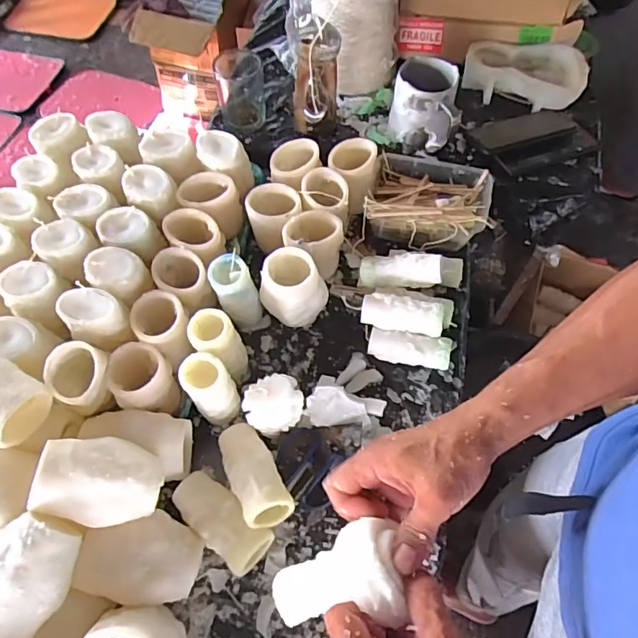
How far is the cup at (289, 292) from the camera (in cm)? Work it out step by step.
Opposite edges: (293, 246), (293, 328)
True size ≈ 10.3 cm
Size in pixels = 328 - 246 = 82 px
Focal length ≈ 500 px
Distance from the camera = focal length × true size / size in pixels = 500 × 10.3 / 82 = 62.8 cm
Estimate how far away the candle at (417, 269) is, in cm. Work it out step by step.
Opposite edges: (359, 269), (462, 270)
True size ≈ 13.6 cm
Size in pixels = √((462 - 359)² + (270 - 269)²) = 103 px
Distance from the camera = focal length × true size / size in pixels = 500 × 13.6 / 103 = 66.0 cm
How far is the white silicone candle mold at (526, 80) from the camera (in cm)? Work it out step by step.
Opposite edges: (463, 73), (588, 78)
True size ≈ 19.9 cm
Size in pixels = √((588 - 463)² + (78 - 73)²) = 125 px
Distance from the camera = focal length × true size / size in pixels = 500 × 19.9 / 125 = 79.6 cm
